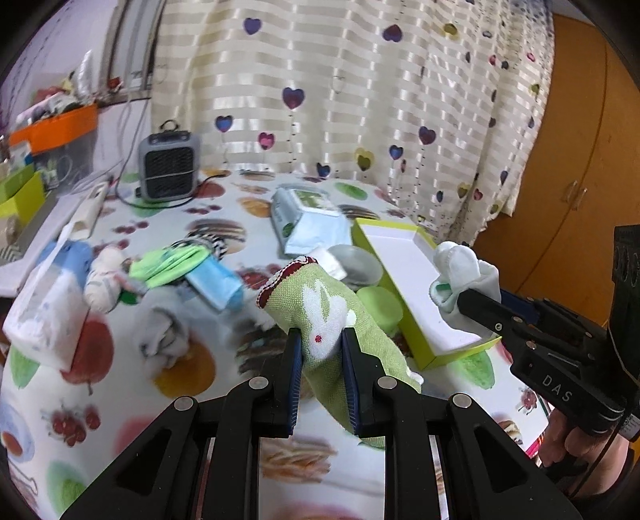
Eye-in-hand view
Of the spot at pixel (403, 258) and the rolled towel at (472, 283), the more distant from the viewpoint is the spot at pixel (403, 258).
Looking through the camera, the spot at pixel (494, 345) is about 31 centimetres away.
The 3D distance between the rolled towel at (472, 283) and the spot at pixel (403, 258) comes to 29 centimetres.
